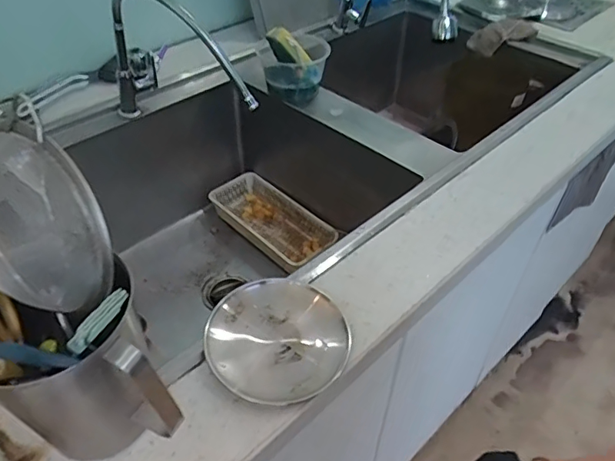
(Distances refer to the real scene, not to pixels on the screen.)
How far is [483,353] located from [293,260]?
1.922 ft

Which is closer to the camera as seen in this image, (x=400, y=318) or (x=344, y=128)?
(x=400, y=318)

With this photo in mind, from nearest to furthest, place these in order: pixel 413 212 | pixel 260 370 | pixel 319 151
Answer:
pixel 260 370, pixel 413 212, pixel 319 151

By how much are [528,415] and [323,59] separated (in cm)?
102.0

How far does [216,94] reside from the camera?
1071mm

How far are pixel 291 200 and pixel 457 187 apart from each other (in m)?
0.41

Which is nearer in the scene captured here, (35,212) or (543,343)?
(35,212)

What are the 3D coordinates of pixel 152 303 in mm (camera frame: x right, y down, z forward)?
(-283, 134, 947)

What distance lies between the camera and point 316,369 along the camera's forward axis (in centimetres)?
57.0

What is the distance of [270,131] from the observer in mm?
1053

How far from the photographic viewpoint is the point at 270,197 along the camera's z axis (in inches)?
44.88

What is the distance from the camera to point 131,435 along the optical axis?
50.2 cm

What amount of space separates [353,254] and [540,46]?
0.71 meters

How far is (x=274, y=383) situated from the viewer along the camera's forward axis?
0.55 metres

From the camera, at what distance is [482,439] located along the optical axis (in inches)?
51.41

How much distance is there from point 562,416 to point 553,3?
1.00 metres

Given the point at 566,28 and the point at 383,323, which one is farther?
the point at 566,28

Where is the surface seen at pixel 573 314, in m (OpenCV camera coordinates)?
(0.760, 0.240, 1.476)

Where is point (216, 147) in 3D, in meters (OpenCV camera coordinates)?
(-0.203, -0.186, 1.152)

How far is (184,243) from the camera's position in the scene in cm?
108.4

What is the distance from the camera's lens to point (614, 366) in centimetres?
128.6

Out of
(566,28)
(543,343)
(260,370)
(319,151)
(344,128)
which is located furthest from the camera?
(543,343)

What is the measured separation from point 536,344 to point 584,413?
19.6 cm
